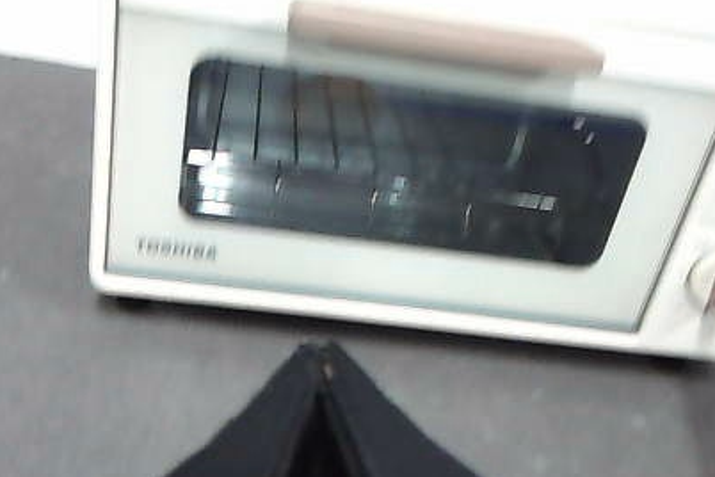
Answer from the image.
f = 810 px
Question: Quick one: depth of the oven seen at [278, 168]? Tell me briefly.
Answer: Roughly 0.393 metres from the viewpoint.

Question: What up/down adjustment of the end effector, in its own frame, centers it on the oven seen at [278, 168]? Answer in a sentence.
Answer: The TCP, moving up or down in the gripper's frame to center on the oven seen at [278, 168], needs to go 0.050 metres down.

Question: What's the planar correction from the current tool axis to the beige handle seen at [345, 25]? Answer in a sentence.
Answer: Move 0.011 metres to the right and 0.022 metres up.

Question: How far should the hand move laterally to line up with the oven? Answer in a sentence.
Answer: It's 0.020 metres to the left.

